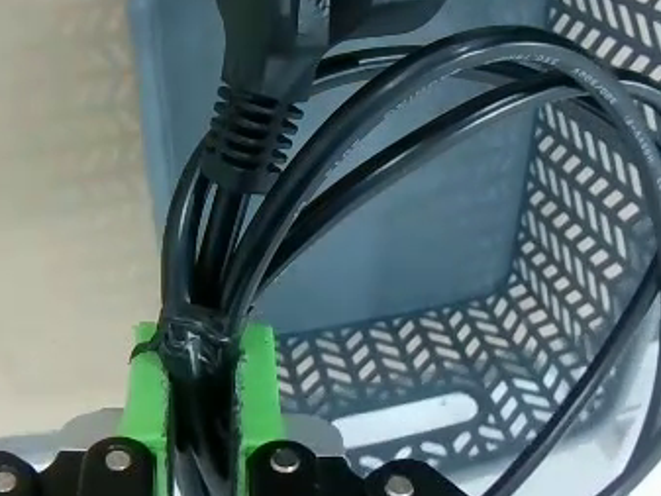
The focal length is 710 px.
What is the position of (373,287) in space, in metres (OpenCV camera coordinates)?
(0.026, 0.023, 0.423)

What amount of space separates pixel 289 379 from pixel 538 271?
6.26 inches

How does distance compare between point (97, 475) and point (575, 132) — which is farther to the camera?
point (575, 132)

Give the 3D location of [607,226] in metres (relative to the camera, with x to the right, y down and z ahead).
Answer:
(0.140, -0.009, 0.342)

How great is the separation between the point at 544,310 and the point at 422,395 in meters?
0.091

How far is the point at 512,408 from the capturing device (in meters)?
0.381

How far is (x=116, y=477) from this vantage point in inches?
3.76

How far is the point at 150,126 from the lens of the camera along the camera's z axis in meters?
0.202

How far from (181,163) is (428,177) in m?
0.136

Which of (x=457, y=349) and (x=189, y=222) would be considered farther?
(x=457, y=349)

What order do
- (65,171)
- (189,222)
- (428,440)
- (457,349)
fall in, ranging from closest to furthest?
(189,222)
(65,171)
(428,440)
(457,349)

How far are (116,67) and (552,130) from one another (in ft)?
0.752

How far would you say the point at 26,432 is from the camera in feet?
1.387

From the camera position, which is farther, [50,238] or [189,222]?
[50,238]

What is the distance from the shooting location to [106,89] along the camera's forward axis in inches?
12.46

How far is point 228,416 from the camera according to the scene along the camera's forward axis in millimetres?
139

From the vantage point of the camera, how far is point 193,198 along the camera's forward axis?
0.128 m

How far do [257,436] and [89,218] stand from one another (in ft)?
0.879

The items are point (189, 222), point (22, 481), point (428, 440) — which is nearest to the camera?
point (22, 481)

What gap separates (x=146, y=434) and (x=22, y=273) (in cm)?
28.3

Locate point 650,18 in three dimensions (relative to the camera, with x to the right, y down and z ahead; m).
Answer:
(0.141, -0.096, 0.278)

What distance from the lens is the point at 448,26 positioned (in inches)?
13.45

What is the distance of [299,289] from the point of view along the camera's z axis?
1.341 feet
